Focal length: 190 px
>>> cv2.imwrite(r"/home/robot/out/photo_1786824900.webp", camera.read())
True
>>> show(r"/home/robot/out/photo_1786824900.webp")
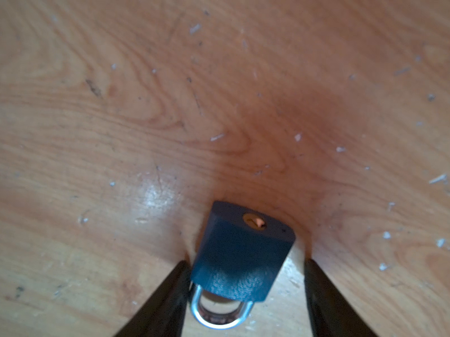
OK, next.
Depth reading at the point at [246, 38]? 0.066 metres
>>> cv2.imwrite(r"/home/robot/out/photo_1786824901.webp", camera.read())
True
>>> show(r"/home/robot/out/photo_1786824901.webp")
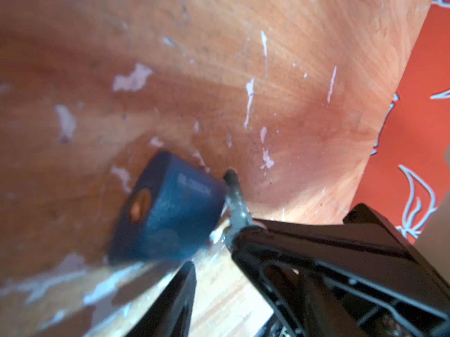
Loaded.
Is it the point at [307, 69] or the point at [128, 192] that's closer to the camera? The point at [128, 192]
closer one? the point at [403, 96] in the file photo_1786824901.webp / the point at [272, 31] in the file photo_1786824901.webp The point at [272, 31] in the file photo_1786824901.webp
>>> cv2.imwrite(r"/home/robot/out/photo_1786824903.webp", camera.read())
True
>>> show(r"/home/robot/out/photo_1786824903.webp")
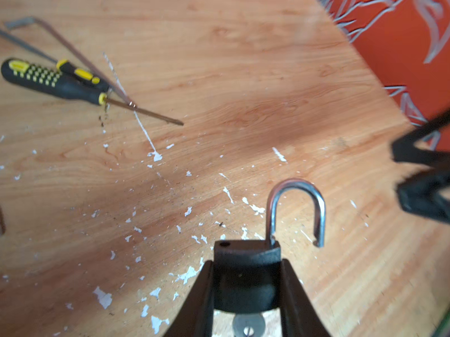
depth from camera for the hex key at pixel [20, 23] 0.279 metres
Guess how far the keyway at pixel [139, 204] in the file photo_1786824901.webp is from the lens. 0.067 metres
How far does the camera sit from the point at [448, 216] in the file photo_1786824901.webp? 0.086 metres
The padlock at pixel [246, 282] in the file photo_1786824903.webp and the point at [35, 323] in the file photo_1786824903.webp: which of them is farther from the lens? The point at [35, 323] in the file photo_1786824903.webp
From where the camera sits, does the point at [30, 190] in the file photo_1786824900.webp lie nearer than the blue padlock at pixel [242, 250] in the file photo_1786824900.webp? No
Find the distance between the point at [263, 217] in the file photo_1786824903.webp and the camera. 0.248 metres
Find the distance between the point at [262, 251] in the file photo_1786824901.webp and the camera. 0.084 metres
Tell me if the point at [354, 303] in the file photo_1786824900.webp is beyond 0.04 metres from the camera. Yes
